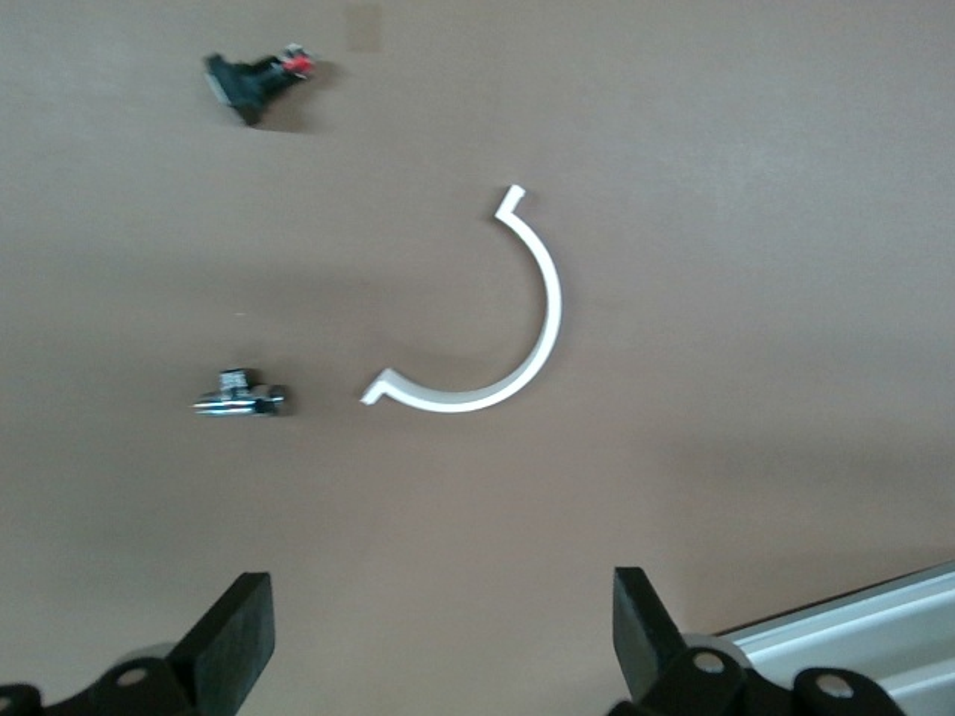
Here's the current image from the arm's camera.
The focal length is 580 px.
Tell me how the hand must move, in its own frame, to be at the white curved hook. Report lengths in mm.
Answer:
left 61 millimeters, up 23 millimeters, forward 282 millimeters
